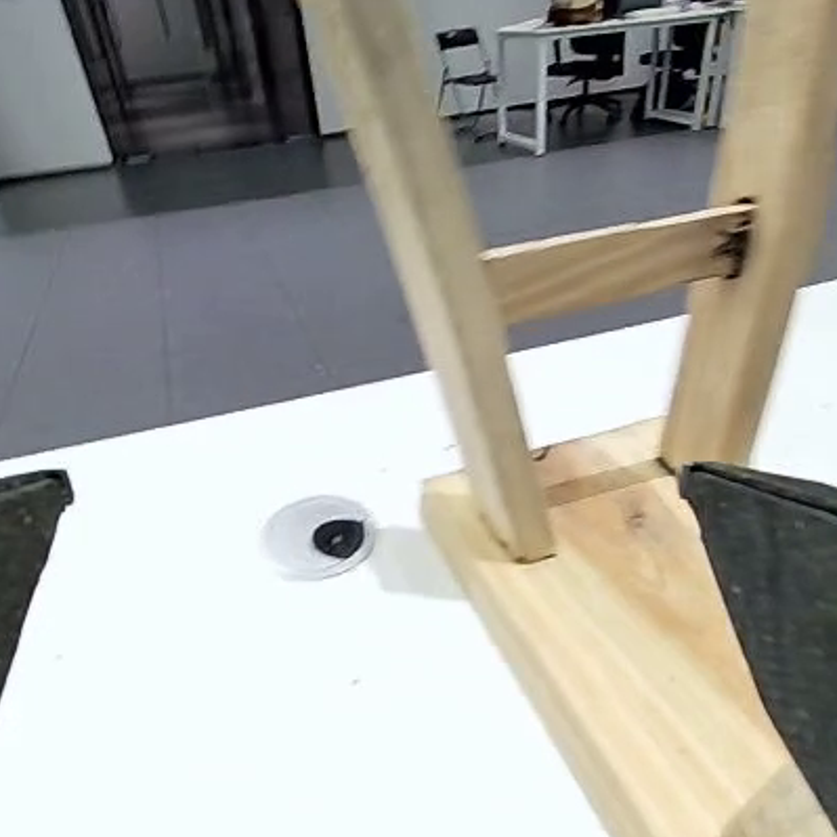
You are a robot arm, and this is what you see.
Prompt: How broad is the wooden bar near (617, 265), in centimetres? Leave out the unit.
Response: 2.9

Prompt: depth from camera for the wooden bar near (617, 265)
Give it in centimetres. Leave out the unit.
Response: 24.3

